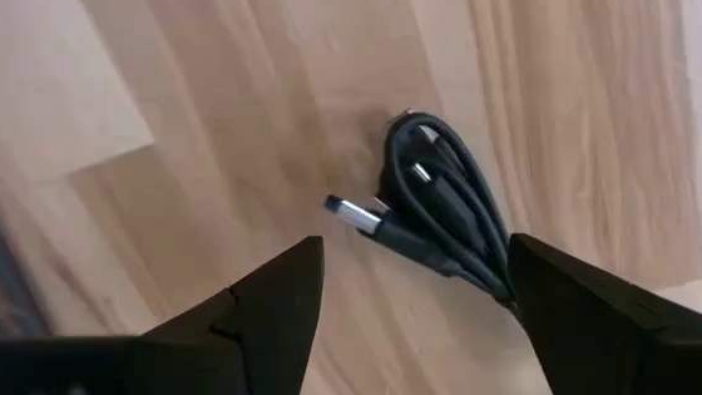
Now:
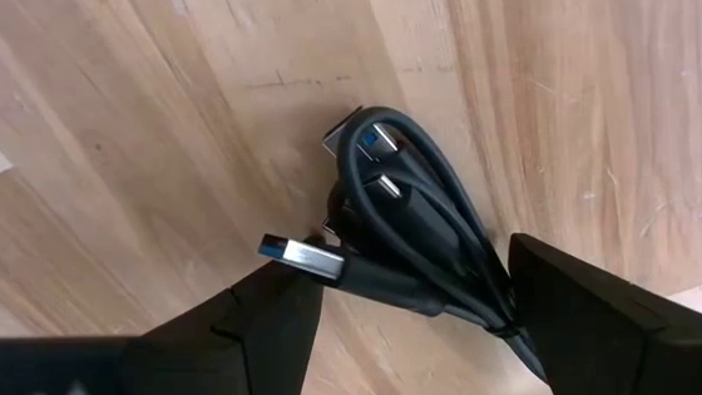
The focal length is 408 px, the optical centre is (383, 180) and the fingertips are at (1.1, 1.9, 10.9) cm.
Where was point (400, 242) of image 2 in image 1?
[426, 215]
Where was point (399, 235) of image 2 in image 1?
[425, 210]
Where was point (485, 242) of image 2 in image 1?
[498, 224]
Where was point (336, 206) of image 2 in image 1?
[383, 182]
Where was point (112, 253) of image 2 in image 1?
[209, 216]
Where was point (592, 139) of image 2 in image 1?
[582, 146]
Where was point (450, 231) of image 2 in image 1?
[469, 212]
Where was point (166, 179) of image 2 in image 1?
[260, 158]
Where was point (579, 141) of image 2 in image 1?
[573, 147]
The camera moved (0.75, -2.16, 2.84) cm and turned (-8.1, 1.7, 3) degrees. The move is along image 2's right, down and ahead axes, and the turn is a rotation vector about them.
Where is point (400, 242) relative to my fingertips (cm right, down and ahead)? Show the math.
In image 1: (426, 215)
Lens distortion: small
With the camera's turn undone = (426, 215) rotated by (8.1, -1.7, -3) degrees = (414, 155)
Parallax in y = 155 − 242 = -87 px
Pixels from centre = 155 − 180 = -25 px
Depth = (focal length × move down − pixels from centre × move ahead) / parallax = (408 × (-2.16) − (-25) × 2.84) / (-87) = (-881.28 − (-71)) / (-87) = -810.28 / (-87) = 9.3 cm
Right of the camera = (x − centre x) × depth / focal length = (400 − 383) × 9.3 / 408 = 0.4 cm
Down from the camera = (y − centre y) × depth / focal length = (242 − 180) × 9.3 / 408 = 1.4 cm
Offset = (right, down, depth) − fingertips = (0.4, 1.4, 9.3) − (1.1, 1.9, 10.9) = (-0.7, -0.5, -1.6) cm
Would the fingertips close on that exact spot? yes
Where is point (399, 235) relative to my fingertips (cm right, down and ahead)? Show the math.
In image 1: (425, 210)
Lens distortion: small
With the camera's turn undone = (425, 210) rotated by (8.1, -1.7, -3) degrees = (413, 150)
Parallax in y = 150 − 235 = -85 px
Pixels from centre = 150 − 180 = -30 px
Depth = (focal length × move down − pixels from centre × move ahead) / parallax = (408 × (-2.16) − (-30) × 2.84) / (-85) = (-881.28 − (-85.2)) / (-85) = -796.08 / (-85) = 9.4 cm
Right of the camera = (x − centre x) × depth / focal length = (399 − 383) × 9.4 / 408 = 0.4 cm
Down from the camera = (y − centre y) × depth / focal length = (235 − 180) × 9.4 / 408 = 1.3 cm
Offset = (right, down, depth) − fingertips = (0.4, 1.3, 9.4) − (1.1, 1.9, 10.9) = (-0.7, -0.6, -1.5) cm
Would the fingertips close on that exact spot? maybe
